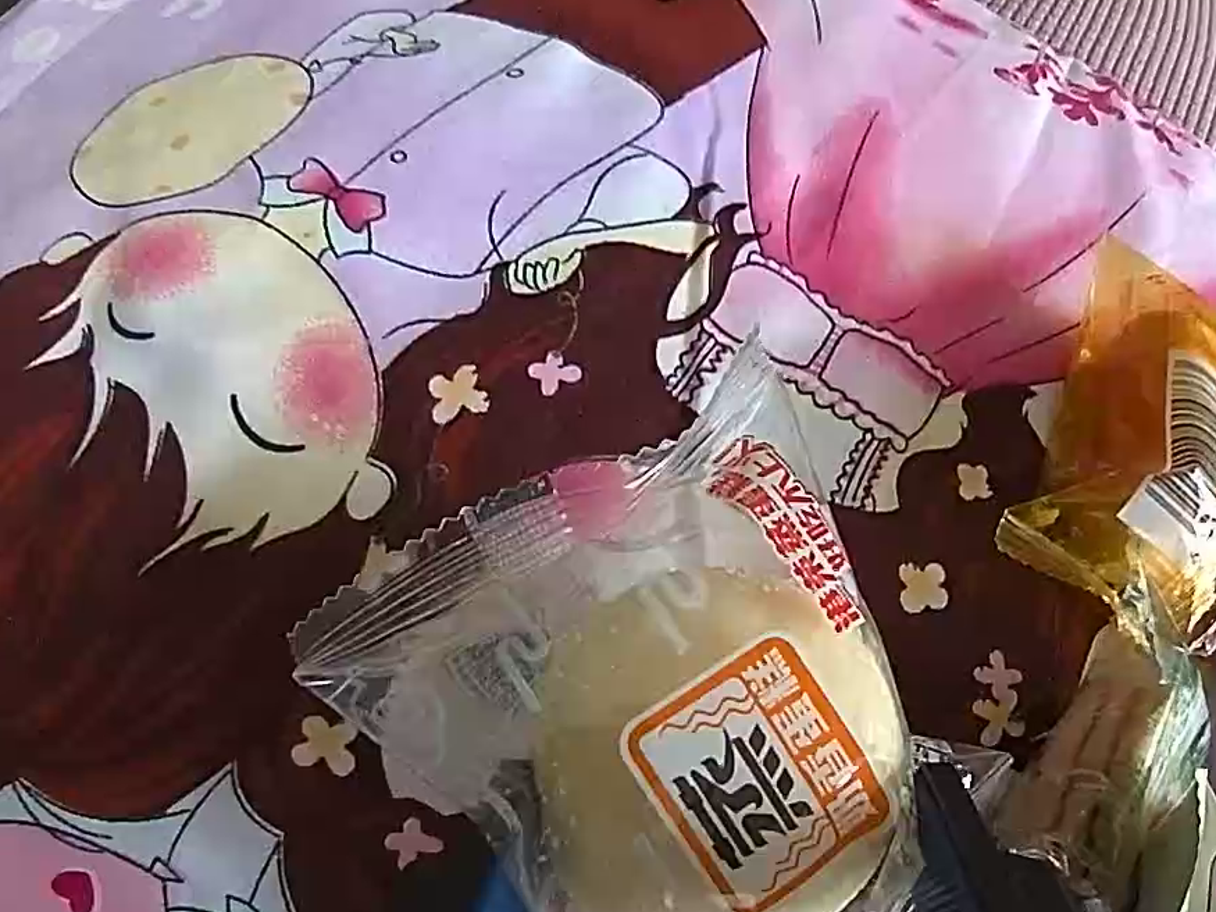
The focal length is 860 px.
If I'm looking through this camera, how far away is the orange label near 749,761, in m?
The camera is 0.098 m from the orange label near 749,761.
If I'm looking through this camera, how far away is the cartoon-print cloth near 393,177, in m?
The camera is 0.179 m from the cartoon-print cloth near 393,177.
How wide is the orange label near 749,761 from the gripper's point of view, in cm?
Probably around 2.4 cm.
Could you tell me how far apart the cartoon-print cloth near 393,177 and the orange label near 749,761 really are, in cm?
I get 16.3 cm.
